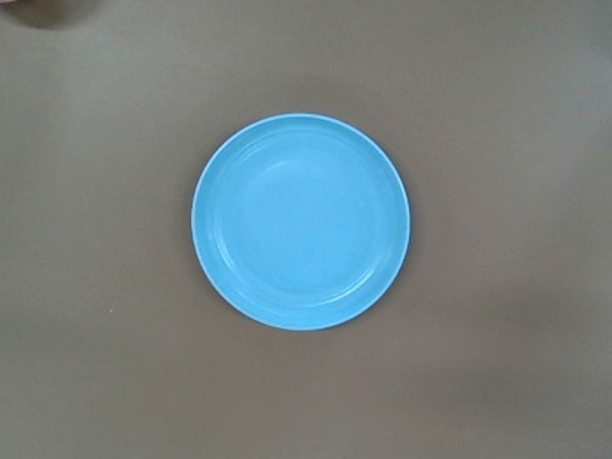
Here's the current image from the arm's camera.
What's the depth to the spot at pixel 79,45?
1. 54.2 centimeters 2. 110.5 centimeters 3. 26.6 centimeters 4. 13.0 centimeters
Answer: 1
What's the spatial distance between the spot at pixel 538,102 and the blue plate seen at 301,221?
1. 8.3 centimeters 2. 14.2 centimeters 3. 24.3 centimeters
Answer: 3
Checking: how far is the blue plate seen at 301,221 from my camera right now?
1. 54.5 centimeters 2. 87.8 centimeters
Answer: 1
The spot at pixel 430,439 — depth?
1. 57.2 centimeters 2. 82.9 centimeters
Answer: 1
